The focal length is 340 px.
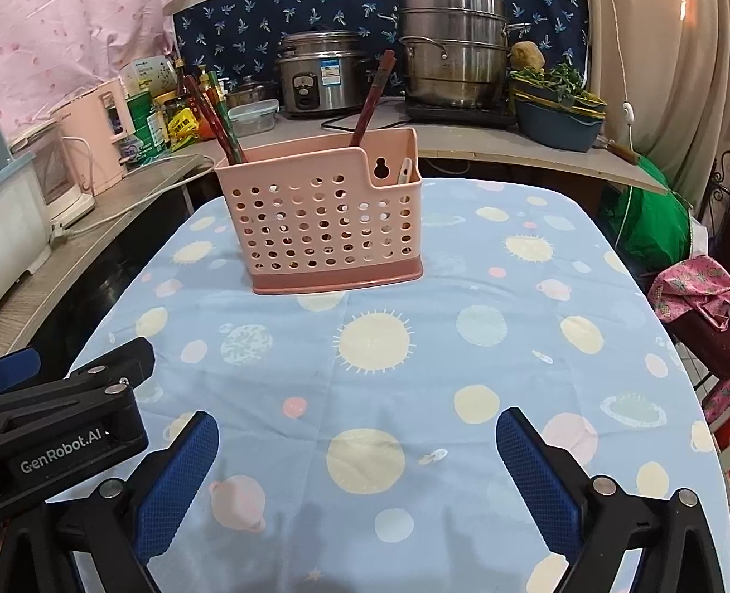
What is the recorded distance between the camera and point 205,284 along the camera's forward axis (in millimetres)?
391

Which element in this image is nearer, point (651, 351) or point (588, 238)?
point (651, 351)

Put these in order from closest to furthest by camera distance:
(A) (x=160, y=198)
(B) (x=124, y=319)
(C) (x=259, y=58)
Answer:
(B) (x=124, y=319), (A) (x=160, y=198), (C) (x=259, y=58)

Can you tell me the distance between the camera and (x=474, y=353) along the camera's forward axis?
28.0cm

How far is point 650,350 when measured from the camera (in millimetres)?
258

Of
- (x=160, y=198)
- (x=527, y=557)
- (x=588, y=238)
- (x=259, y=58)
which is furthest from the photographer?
(x=259, y=58)

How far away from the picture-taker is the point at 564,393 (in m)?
0.239

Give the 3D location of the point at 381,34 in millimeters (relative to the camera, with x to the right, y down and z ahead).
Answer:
(58, -871, 900)

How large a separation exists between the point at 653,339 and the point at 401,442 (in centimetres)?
28.8

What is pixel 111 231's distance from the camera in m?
0.417

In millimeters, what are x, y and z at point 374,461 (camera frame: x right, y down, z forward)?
(7, 113, 218)

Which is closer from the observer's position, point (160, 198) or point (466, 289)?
point (466, 289)

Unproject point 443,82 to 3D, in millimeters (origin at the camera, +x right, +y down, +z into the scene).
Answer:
(189, -515, 699)

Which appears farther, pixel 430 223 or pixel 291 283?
pixel 430 223

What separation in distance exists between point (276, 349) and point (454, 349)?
0.517 ft

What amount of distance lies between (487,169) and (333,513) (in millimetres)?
670

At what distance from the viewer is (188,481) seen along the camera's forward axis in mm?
80

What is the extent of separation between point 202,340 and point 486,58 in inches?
32.50

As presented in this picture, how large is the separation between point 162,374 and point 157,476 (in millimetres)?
265

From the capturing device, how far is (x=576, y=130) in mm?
602

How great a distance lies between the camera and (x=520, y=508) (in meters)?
0.178

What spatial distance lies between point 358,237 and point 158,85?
3.760ft

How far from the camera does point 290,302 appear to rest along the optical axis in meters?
0.348
